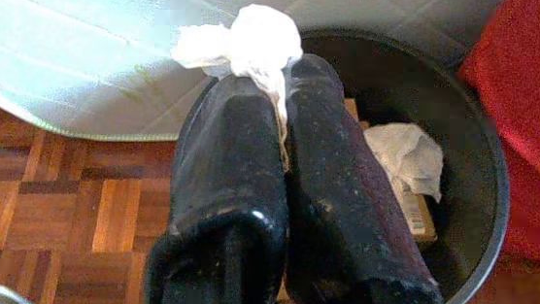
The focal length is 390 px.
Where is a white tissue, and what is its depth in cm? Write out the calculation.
Location: (406, 152)
Edges: (390, 123), (435, 199)
Apparent size = √((435 − 390)² + (199 − 123)²) = 88 px
Physical size ≈ 10.0 cm
Depth = focal length × physical size / apparent size = 390 × 10.0 / 88 = 44.3 cm
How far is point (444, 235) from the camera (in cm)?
41.0
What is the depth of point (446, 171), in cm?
42.5
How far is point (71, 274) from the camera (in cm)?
70.5
